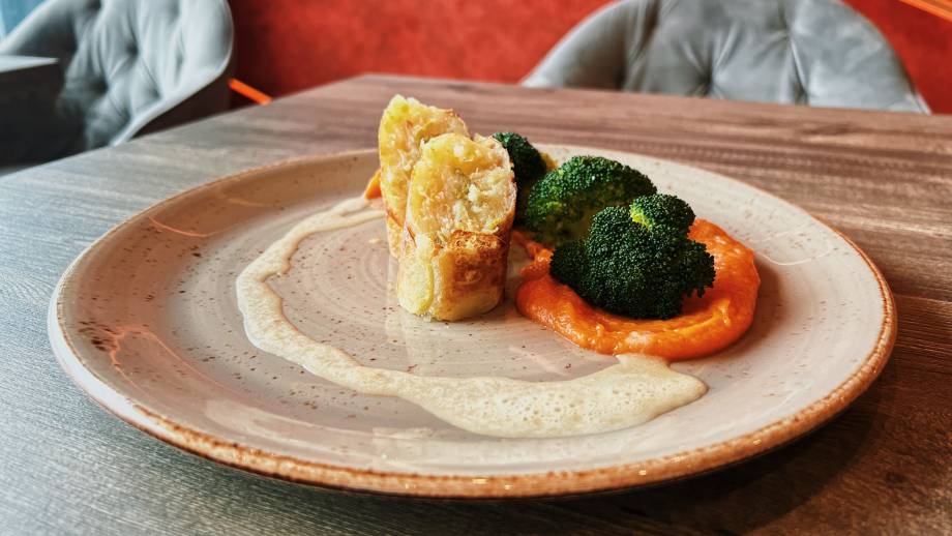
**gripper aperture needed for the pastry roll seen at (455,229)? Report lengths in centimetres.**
My estimate is 3.6 centimetres.

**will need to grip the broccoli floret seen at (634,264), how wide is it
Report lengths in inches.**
Around 2.1 inches, I'd say.

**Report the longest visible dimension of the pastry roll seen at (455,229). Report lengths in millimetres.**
I'd say 63 millimetres.

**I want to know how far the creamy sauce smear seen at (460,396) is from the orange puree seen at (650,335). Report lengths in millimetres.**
That's roughly 66 millimetres.

